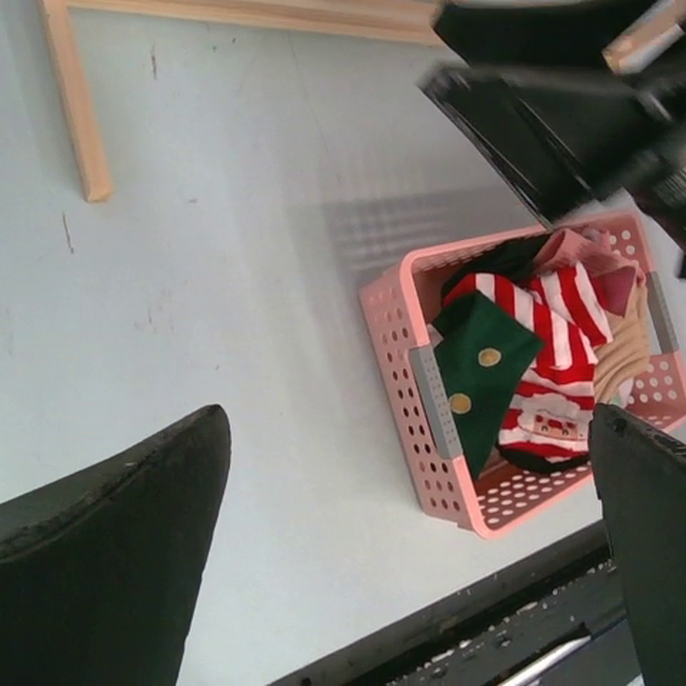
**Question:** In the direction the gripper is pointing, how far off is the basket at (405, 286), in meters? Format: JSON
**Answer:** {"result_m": 0.216}

